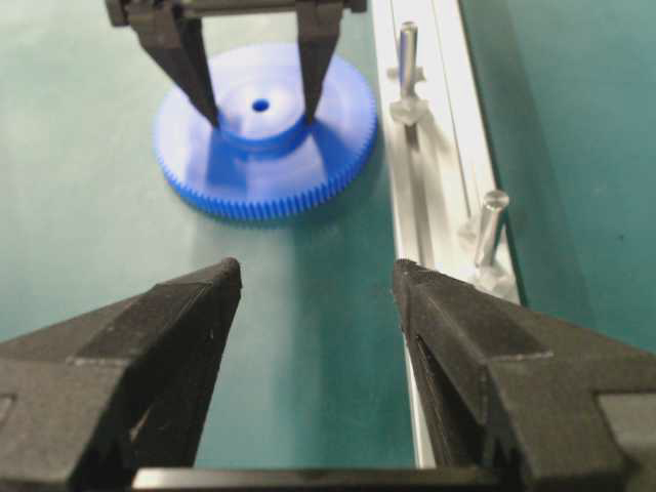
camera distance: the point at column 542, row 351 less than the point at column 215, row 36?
Yes
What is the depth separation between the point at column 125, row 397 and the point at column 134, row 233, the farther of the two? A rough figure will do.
33 centimetres
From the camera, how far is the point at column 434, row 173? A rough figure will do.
39 centimetres
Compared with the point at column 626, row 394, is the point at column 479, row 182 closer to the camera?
No
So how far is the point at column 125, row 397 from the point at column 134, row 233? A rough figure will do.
34 centimetres
